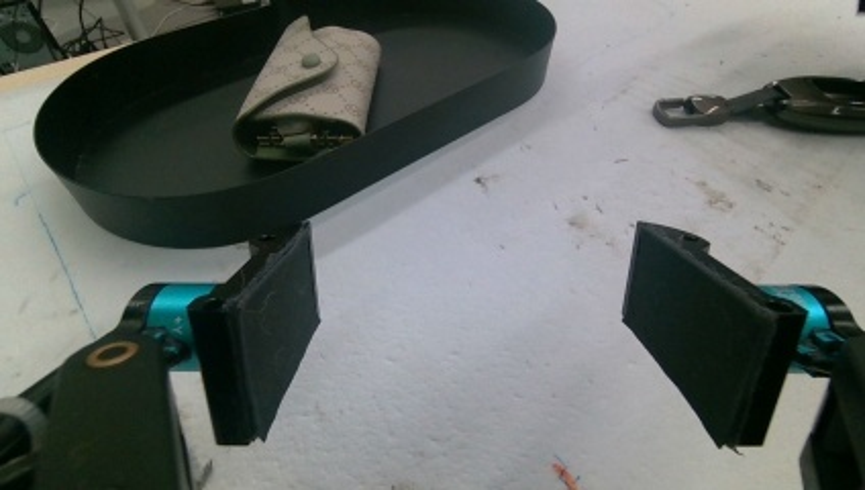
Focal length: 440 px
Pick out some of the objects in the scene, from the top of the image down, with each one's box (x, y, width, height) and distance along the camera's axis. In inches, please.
black oval tray: [35, 0, 520, 247]; 9.5 in
beige key pouch: [233, 16, 148, 147]; 8.7 in

